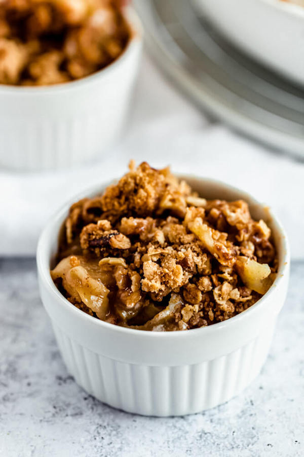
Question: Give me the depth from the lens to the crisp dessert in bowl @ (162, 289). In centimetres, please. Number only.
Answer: 34.1

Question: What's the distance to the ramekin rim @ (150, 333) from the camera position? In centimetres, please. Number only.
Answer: 33.1

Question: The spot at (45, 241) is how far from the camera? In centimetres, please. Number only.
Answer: 37.0

